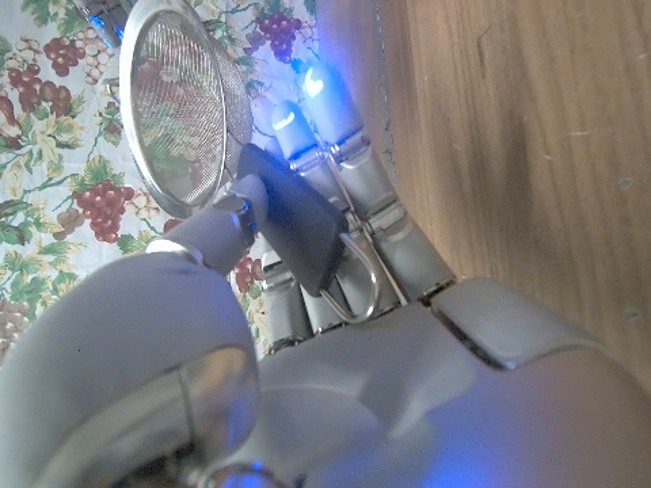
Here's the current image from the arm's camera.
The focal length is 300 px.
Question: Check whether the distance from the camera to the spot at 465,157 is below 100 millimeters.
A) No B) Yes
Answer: A

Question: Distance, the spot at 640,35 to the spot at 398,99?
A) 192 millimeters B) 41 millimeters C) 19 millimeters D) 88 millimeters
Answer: A

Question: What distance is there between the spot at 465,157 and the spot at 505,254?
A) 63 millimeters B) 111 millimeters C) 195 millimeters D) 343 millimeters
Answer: A

